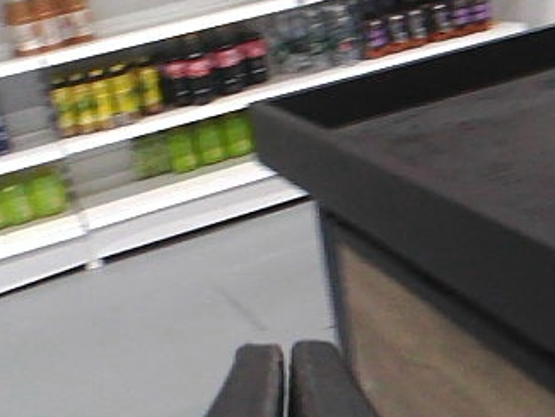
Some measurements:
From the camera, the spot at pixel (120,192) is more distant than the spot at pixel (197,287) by 0.54 metres.
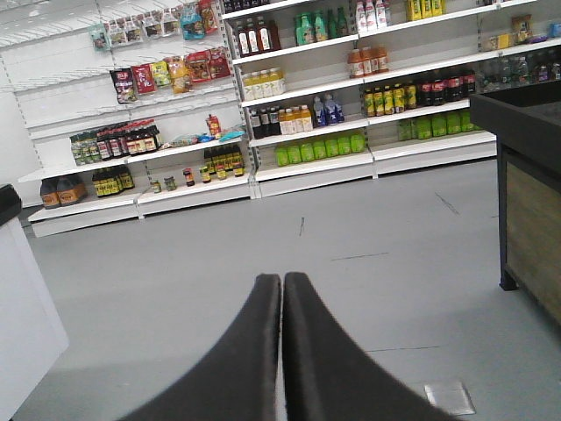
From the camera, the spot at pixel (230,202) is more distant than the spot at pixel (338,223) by 0.77 metres.
